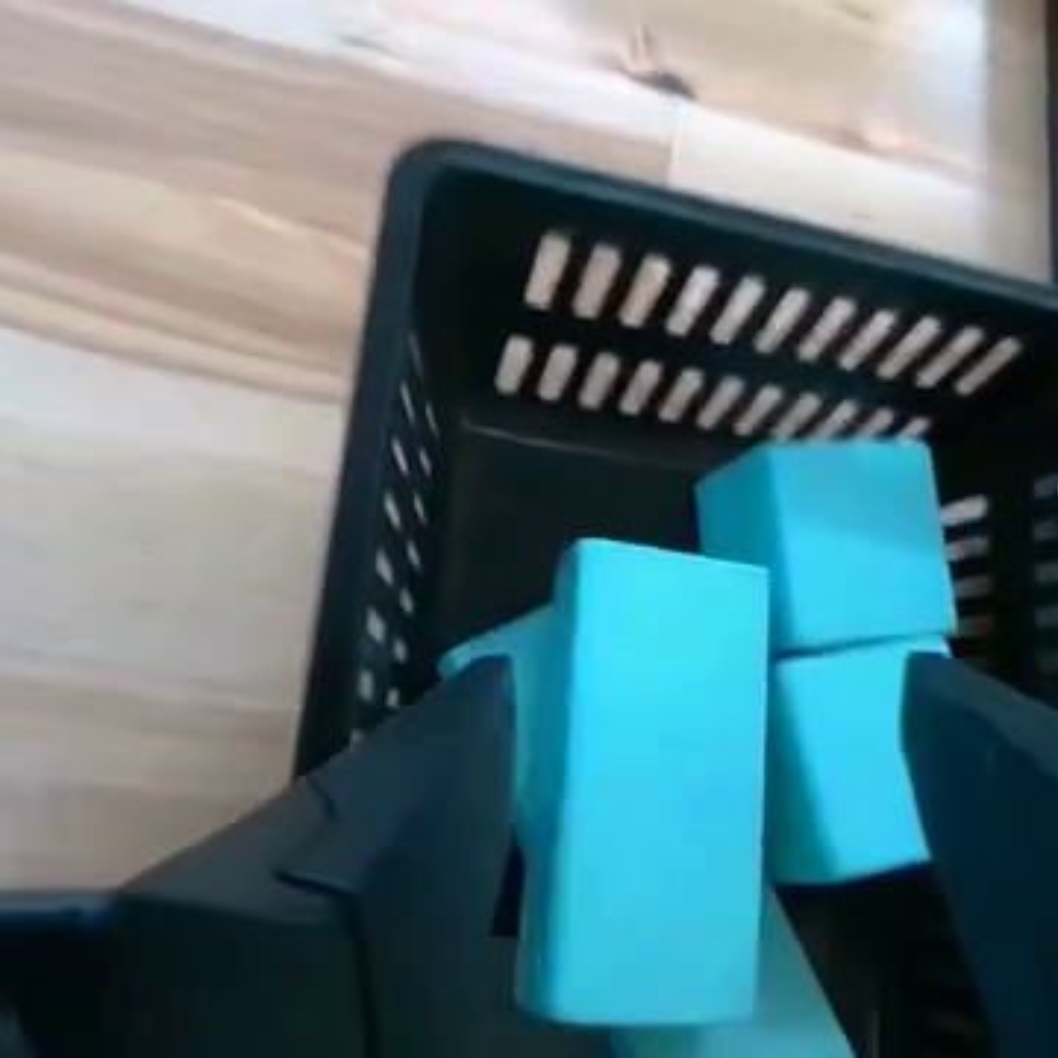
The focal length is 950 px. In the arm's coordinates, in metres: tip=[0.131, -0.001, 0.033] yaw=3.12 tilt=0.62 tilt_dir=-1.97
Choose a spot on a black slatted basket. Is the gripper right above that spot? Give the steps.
Black slatted basket: pixel (621, 327)
Where the gripper would land: (686, 699)
Gap right in the image ≈ -0.006 m
Gap up in the image ≈ 0.055 m
Image right, in the arm's axes = (cos(yaw), sin(yaw)) = (cos(3.12), sin(3.12)) = (-1.000, 0.022)
Image up, in the arm's axes = (-sin(yaw), cos(yaw)) = (-0.022, -1.000)
Move = gap right * image right + gap up * image up = -0.006 * (-1.000, 0.022) + 0.055 * (-0.022, -1.000) = (0.005, -0.055) m
Goal = tip + move = (0.131, -0.001) + (0.005, -0.055) = (0.136, -0.056) m
Distance to move = sqrt(0.005^2 + (-0.055)^2) = 0.055 m
Lined up (within 0.02 m)? 0.055 >= 0.02, so no
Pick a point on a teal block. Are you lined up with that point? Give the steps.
Teal block: pixel (818, 512)
Where the gripper would land: (686, 699)
Gap right in the image ≈ 0.023 m
Gap up in the image ≈ 0.029 m
Image right, in the arm's axes = (cos(yaw), sin(yaw)) = (cos(3.12), sin(3.12)) = (-1.000, 0.022)
Image up, in the arm's axes = (-sin(yaw), cos(yaw)) = (-0.022, -1.000)
Move = gap right * image right + gap up * image up = 0.023 * (-1.000, 0.022) + 0.029 * (-0.022, -1.000) = (-0.024, -0.028) m
Goal = tip + move = (0.131, -0.001) + (-0.024, -0.028) = (0.107, -0.029) m
Distance to move = sqrt((-0.024)^2 + (-0.028)^2) = 0.037 m
Lined up (within 0.02 m)? 0.037 >= 0.02, so no
